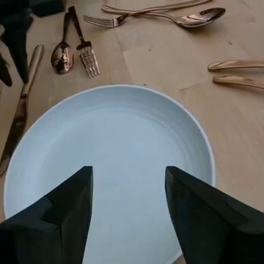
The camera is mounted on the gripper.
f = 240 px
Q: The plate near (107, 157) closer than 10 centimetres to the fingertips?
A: nope
